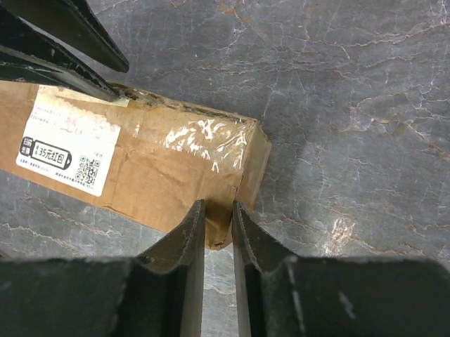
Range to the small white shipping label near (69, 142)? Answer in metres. about 0.177 m
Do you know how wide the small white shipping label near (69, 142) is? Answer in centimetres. about 5.0 cm
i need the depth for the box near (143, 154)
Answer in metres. about 0.163 m
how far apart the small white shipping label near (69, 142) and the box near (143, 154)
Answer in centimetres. about 5.5 cm
